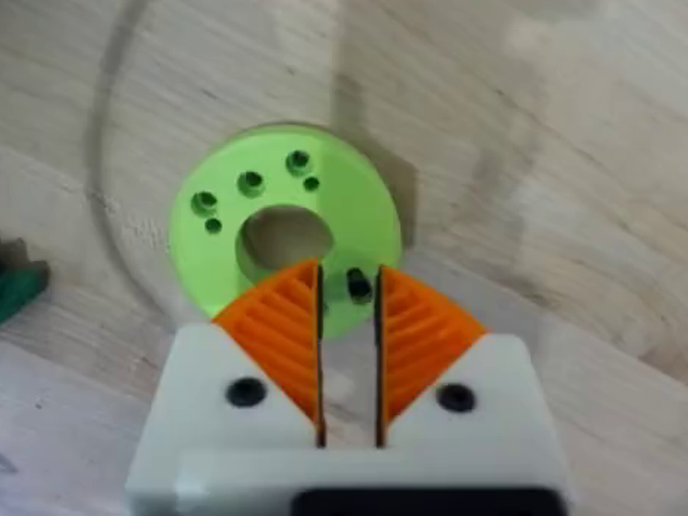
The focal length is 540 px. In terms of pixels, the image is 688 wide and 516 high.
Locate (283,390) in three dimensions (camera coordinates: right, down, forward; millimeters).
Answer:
(-13, 29, 118)

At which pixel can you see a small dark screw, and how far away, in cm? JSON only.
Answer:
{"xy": [359, 285], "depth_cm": 22.1}

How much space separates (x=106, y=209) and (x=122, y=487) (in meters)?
0.16

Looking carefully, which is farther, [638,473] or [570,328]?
[638,473]

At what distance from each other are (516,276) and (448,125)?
0.243ft

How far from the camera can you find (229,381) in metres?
0.12

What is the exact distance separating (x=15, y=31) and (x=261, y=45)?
0.288ft

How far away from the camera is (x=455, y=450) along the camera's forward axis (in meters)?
0.10

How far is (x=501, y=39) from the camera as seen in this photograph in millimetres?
195

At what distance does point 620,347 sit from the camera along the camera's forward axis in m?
0.25

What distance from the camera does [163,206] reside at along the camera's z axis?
0.22 metres

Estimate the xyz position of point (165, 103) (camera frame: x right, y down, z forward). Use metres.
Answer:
(-0.067, -0.058, 0.202)

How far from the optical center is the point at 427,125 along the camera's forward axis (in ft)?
0.68

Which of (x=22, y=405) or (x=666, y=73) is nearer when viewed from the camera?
(x=666, y=73)

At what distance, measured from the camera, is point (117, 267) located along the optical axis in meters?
0.23

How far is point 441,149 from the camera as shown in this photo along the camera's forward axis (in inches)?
8.33

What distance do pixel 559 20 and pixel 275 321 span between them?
14.7cm

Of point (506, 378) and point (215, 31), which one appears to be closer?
point (506, 378)
